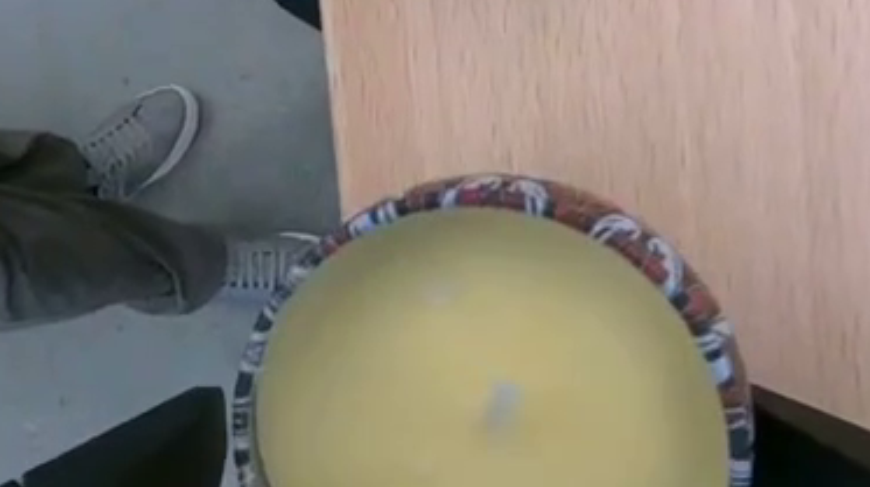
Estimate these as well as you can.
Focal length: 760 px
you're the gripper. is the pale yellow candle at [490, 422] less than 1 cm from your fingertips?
No.
